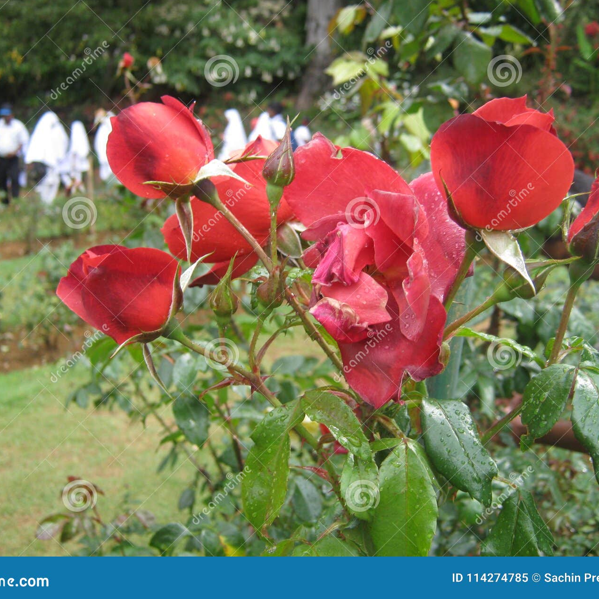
Estimate the rose bud at column 501, row 166's real width, not how big it looks in the image.

6.4 cm

